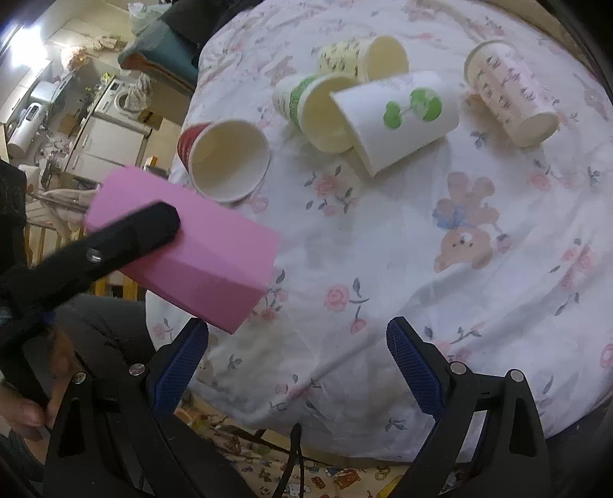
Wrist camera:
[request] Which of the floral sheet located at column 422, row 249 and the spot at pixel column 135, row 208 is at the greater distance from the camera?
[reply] floral sheet located at column 422, row 249
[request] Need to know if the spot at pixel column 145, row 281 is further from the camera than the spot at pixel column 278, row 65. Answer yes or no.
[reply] no
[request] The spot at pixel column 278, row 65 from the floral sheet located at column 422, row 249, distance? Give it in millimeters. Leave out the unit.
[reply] 329
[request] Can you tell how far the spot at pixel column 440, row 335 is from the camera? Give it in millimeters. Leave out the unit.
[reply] 125
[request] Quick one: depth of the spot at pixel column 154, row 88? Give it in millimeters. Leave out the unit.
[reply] 555
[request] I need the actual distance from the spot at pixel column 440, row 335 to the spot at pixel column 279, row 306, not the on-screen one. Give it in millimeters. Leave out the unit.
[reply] 129
